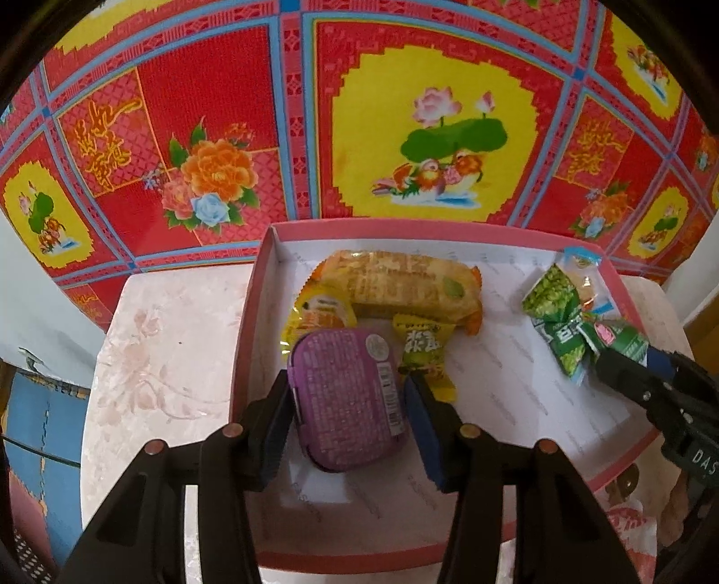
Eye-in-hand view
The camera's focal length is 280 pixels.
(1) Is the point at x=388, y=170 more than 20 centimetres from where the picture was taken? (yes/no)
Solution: No
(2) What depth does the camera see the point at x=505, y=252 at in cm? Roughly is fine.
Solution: Approximately 18 centimetres
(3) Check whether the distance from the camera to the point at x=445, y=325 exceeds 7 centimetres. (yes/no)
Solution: Yes
